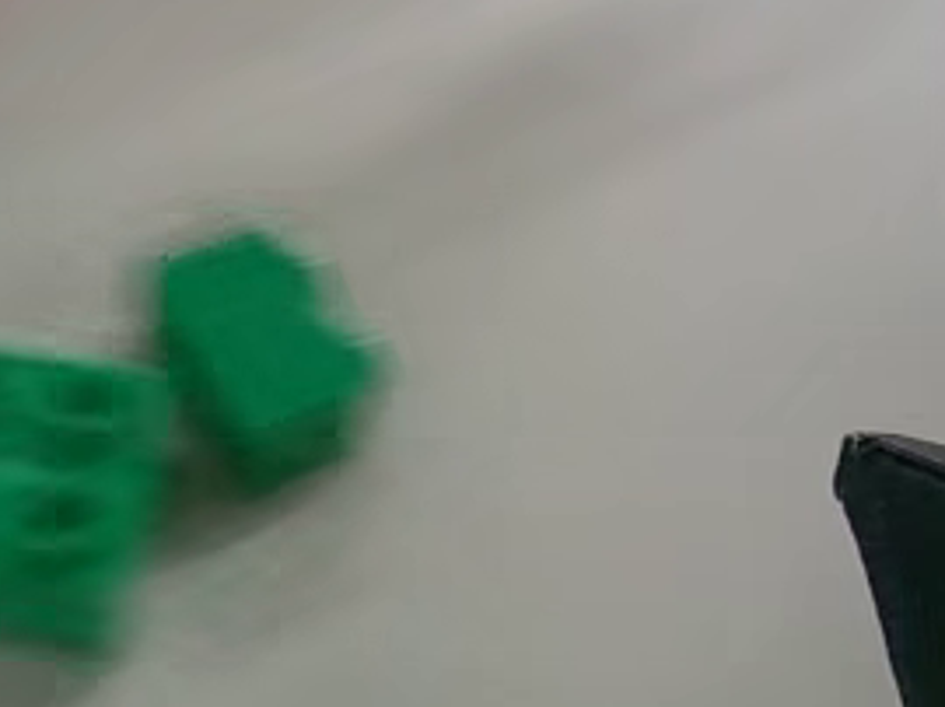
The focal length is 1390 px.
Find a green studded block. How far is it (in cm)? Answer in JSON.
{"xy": [267, 372], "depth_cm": 17.8}
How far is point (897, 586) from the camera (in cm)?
9.5
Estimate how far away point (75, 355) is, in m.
0.187
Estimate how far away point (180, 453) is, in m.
0.180
